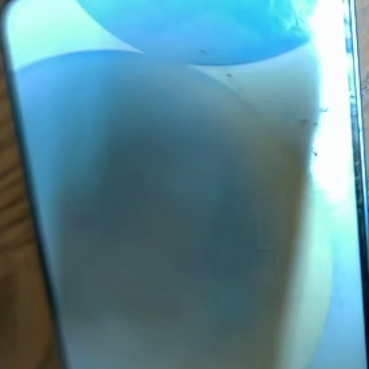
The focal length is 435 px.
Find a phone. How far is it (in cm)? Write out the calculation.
Location: (183, 345)
Edge pixels: (30, 192), (365, 166)
Size in the image = √((365 - 30)² + (192 - 166)²) = 336 px
Actual size ≈ 7.5 cm
Distance from the camera = focal length · actual size / size in the image = 435 · 7.5 / 336 = 9.7 cm
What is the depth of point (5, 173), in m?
0.109
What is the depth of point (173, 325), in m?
0.102
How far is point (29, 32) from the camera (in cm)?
9.3
